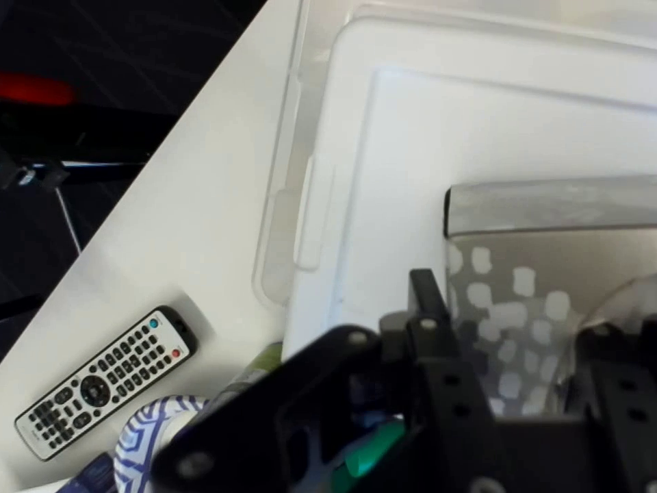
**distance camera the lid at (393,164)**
Around 9.8 inches.

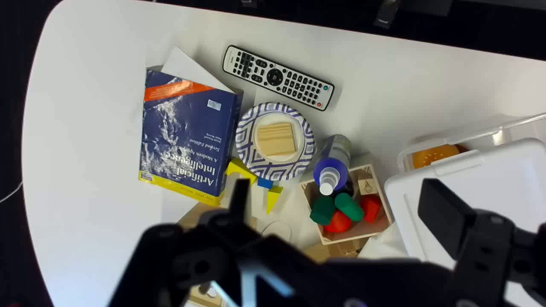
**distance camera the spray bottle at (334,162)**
Around 18.0 inches.

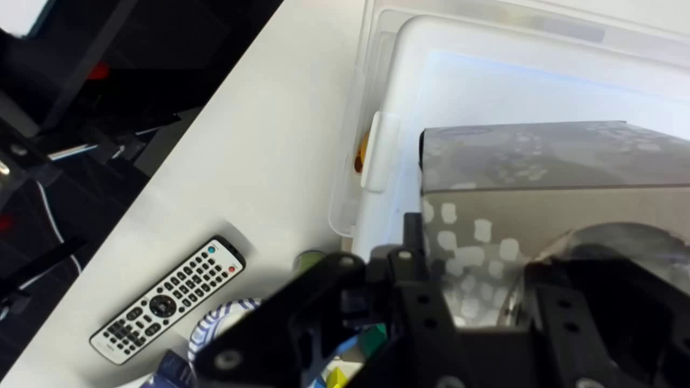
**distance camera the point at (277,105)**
Around 16.3 inches.

